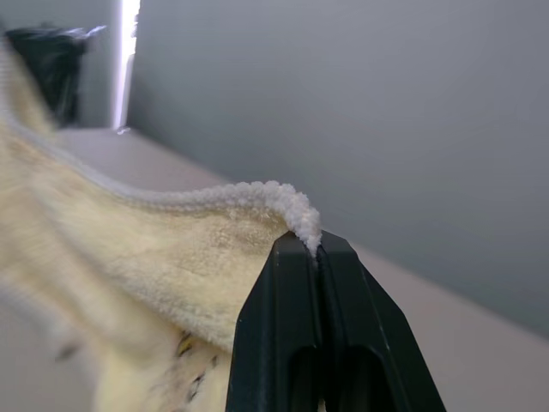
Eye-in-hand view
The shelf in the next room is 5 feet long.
Roughly how far is pixel (252, 231) from pixel (377, 312) in the actual scene?
Answer:
I'd say 5.0 centimeters.
Between pixel (336, 311) and pixel (214, 250), how far is it?
Answer:
I'd say 6.1 centimeters.
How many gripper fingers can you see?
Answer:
Two fingers.
Looking at this photo, is pixel (214, 250) farther from the camera than the hem at (295, 211)? (yes/no)
Answer:
yes
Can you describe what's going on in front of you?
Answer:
My dark gripper is closed on the edge of a fuzzy, pale yellow cloth with a white border. The cloth hangs down and to the left over a pale, plain surface, with a grey wall behind. A blurry dark object sits in the top left, near a bright vertical strip.
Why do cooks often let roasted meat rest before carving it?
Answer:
Resting helps the meat hold on to more of its juices when it is cut.
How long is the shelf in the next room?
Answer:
5 feet.
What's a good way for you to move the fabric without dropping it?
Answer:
Keep a firm pinch on its edge and lift it slowly so it doesn't slip or snag.
So how far is the hem at (295, 211) from pixel (343, 336)?
Answer:
My estimate is 4.1 centimeters.
